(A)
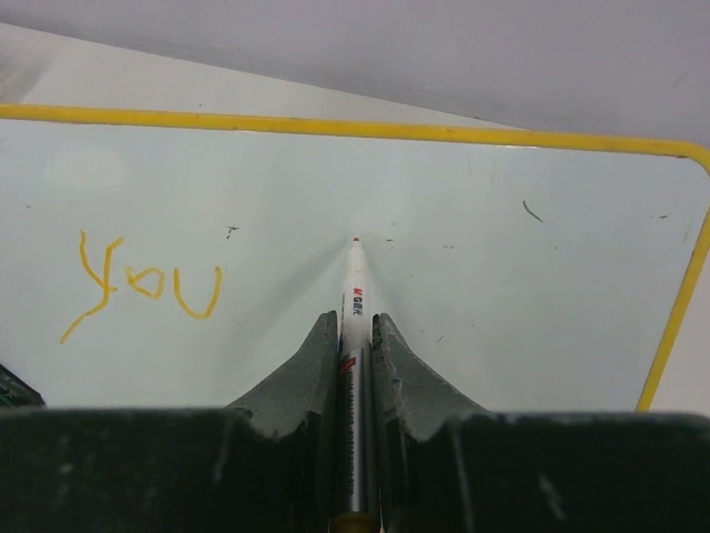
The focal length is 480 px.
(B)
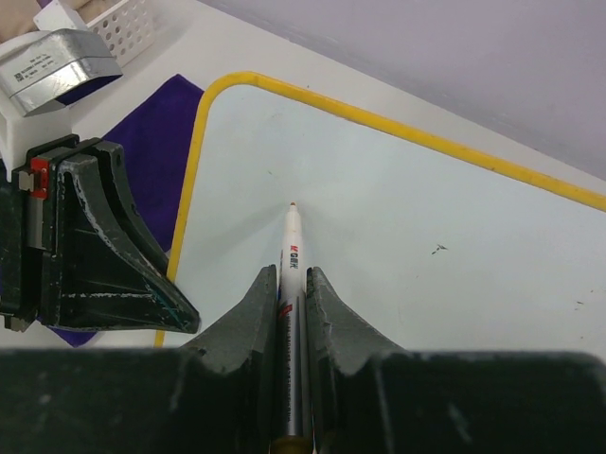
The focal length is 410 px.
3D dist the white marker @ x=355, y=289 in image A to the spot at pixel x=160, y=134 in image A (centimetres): 11.2
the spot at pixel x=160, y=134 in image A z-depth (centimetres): 20.4
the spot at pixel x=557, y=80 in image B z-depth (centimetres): 48.5
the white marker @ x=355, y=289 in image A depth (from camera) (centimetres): 16.2
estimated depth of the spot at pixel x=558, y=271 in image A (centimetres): 21.8
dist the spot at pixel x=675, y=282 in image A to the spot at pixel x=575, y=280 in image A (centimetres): 4.4
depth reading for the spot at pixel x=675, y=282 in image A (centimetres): 21.4
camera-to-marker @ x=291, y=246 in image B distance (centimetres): 16.7
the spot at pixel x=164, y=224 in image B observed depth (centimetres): 40.4
